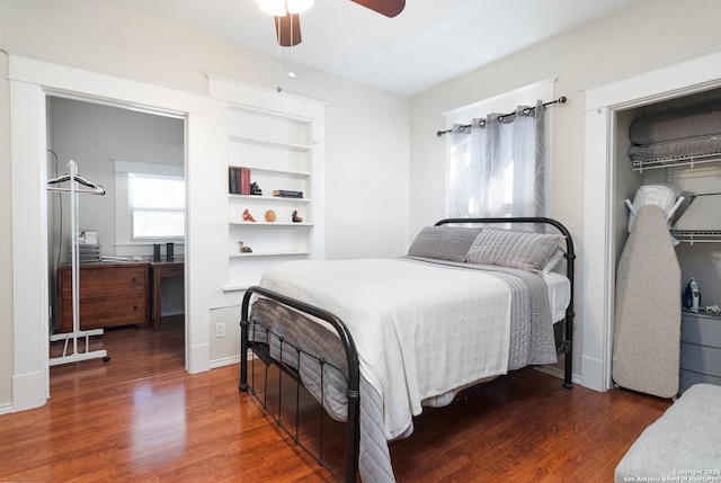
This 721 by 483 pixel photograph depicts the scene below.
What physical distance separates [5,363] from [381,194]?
3.29 meters

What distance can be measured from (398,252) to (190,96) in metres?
2.59

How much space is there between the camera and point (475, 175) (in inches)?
136

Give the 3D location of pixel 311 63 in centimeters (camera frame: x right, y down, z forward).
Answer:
(-46, -166, 344)

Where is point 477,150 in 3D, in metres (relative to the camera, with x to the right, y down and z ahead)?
(1.09, -0.86, 3.46)

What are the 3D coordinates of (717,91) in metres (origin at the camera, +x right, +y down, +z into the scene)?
(2.56, -1.08, 2.65)

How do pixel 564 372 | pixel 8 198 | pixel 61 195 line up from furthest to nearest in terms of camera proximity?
1. pixel 61 195
2. pixel 564 372
3. pixel 8 198

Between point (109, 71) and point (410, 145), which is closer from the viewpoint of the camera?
point (109, 71)

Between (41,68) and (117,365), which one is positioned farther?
(117,365)

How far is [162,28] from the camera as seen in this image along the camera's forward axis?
9.05ft

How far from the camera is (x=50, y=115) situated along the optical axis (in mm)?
3873

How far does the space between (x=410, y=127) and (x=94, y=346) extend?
4.02 meters

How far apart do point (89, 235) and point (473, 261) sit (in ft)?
13.6

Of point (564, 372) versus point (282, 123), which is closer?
point (564, 372)

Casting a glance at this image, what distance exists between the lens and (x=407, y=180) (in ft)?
14.1

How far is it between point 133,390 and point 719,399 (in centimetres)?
329

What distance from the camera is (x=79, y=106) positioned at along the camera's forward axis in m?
4.15

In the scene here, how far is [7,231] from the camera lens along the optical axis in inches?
89.3

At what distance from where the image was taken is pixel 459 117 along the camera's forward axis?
3.72 m

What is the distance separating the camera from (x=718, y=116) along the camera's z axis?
8.00 ft

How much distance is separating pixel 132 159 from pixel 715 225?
565cm

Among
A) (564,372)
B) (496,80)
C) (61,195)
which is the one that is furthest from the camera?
(61,195)

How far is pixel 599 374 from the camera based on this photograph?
2.66m
